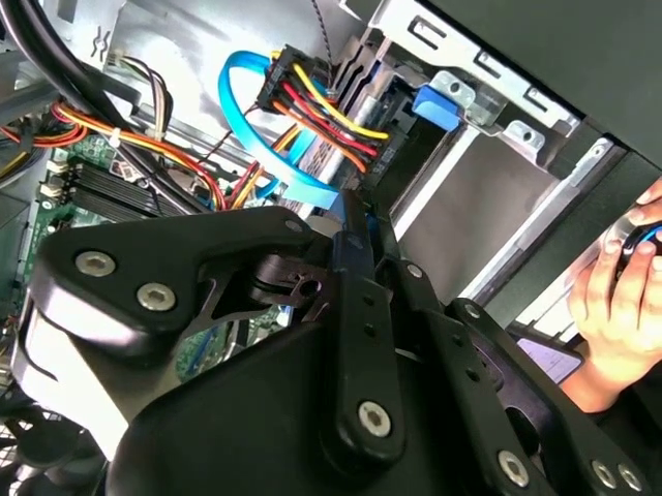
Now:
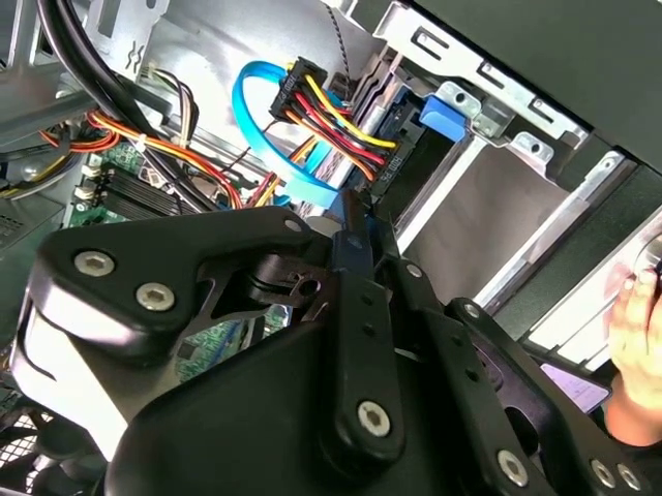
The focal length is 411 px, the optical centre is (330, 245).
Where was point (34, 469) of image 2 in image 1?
[17, 480]
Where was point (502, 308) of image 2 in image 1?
[495, 294]
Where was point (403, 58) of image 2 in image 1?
[393, 45]
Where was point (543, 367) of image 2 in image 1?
[520, 342]
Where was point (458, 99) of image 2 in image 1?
[453, 89]
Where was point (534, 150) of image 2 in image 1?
[526, 138]
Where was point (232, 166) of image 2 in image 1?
[208, 157]
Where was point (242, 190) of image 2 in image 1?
[220, 181]
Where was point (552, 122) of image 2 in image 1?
[546, 111]
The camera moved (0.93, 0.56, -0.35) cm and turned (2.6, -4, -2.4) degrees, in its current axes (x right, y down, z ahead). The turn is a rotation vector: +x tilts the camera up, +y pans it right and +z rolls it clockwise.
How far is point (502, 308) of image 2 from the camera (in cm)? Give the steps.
Match in image 1: (495, 294)
Lens distortion: small
Corrected for the turn = (495, 294) rotated by (-2.6, 4, 2.4) degrees = (528, 323)
Parallax in x = 528 - 502 = 26 px
Pixels from centre = 528 - 330 = 198 px
Depth = (focal length × move right - pixels from centre × move ahead) / parallax = (411 × 0.93 - 198 × (-0.35)) / 26 = (382.23 - (-69.3)) / 26 = 451.53 / 26 = 17.4 cm
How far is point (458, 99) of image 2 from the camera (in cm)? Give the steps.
Match in image 1: (453, 89)
Lens distortion: small
Corrected for the turn = (453, 89) rotated by (-2.6, 4, 2.4) degrees = (489, 112)
Parallax in x = 489 - 458 = 31 px
Pixels from centre = 489 - 330 = 159 px
Depth = (focal length × move right - pixels from centre × move ahead) / parallax = (411 × 0.93 - 159 × (-0.35)) / 31 = (382.23 - (-55.65)) / 31 = 437.88 / 31 = 14.1 cm
